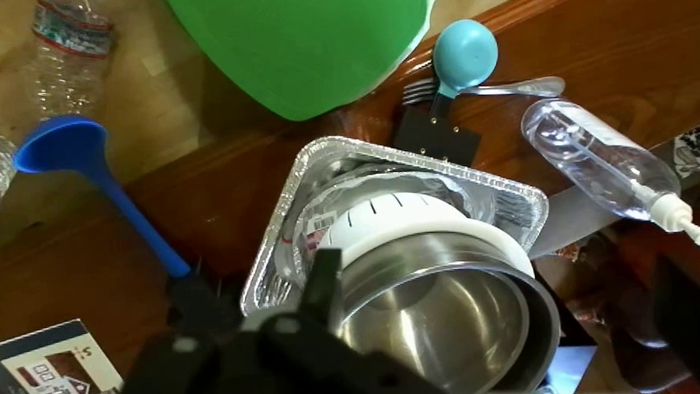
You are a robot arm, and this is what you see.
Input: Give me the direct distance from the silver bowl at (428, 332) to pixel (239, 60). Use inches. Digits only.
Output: 14.0
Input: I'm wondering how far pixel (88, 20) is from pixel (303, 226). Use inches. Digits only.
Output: 12.8
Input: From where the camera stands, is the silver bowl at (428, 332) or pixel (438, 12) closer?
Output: silver bowl at (428, 332)
